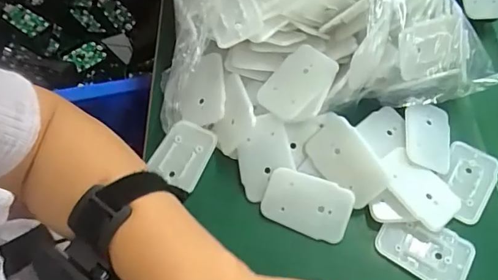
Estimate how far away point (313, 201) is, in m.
0.355
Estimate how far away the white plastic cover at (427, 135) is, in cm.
39.2
